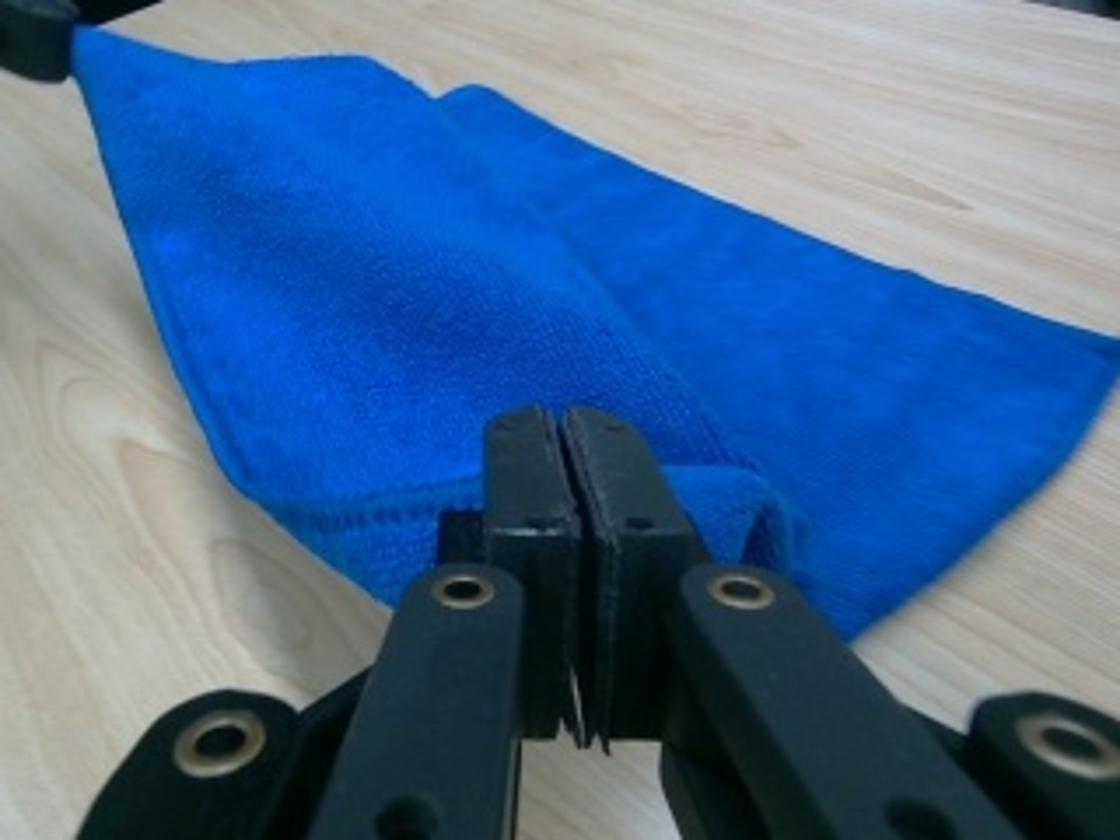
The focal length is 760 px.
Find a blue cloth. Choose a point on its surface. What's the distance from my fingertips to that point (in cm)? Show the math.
Where the fingertips would meet: pixel (548, 464), depth ≈ 11.2 cm
Blue cloth: pixel (852, 432), depth ≈ 21.8 cm
Ahead = object depth − fingertip depth = 21.8 − 11.2 = 10.6 cm
Right of the fingertips ≈ 9.6 cm
Down from the fingertips ≈ -0.3 cm
Total distance = √(ahead² + right² + down²) = √(10.6² + 9.6² + (-0.3)²) = 14.3 cm
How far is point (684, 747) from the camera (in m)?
0.07
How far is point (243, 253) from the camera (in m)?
0.22
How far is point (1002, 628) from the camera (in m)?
0.18
